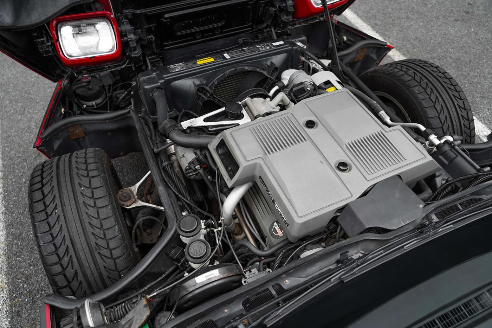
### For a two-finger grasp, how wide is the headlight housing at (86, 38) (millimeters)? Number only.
235

